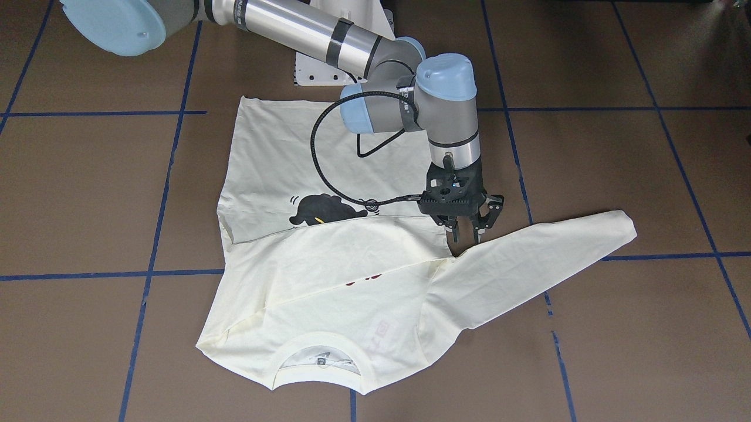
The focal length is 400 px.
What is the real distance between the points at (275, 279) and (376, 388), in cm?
28.4
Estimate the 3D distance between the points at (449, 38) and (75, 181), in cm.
98.4
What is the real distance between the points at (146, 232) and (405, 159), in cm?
58.1
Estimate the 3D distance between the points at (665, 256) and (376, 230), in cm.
62.6
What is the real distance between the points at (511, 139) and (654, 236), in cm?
37.7
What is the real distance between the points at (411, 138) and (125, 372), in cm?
74.9
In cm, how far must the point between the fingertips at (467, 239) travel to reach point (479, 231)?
3.9
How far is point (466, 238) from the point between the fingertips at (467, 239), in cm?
13.3
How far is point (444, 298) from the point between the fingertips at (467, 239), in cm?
14.1
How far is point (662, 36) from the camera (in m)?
1.16
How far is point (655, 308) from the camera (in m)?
0.82
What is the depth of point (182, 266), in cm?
81.7
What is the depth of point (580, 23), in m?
1.17
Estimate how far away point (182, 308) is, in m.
0.78
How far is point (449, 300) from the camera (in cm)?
81.0
